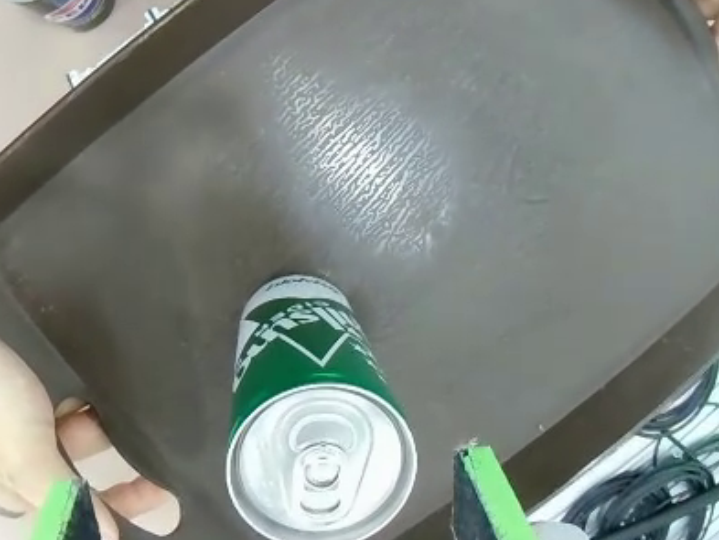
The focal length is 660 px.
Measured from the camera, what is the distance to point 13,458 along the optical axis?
0.781ft

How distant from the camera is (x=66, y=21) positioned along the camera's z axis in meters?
0.41

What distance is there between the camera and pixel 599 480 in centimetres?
78.1

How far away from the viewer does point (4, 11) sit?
448 mm

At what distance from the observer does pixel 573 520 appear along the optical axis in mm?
771
